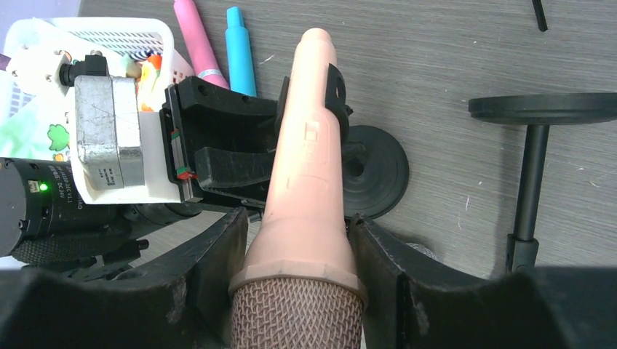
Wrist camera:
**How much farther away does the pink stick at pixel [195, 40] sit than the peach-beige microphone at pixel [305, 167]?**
30.6 centimeters

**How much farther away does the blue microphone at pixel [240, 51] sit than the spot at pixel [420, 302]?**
35.4 centimeters

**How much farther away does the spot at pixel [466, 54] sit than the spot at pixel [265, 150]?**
8.4 centimeters

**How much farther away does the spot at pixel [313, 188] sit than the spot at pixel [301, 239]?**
2.2 centimeters

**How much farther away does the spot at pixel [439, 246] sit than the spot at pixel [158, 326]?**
28.6 centimeters

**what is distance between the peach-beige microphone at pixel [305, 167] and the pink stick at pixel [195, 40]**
39.2 centimeters

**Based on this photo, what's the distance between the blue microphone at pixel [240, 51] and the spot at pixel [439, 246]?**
34.4 centimeters

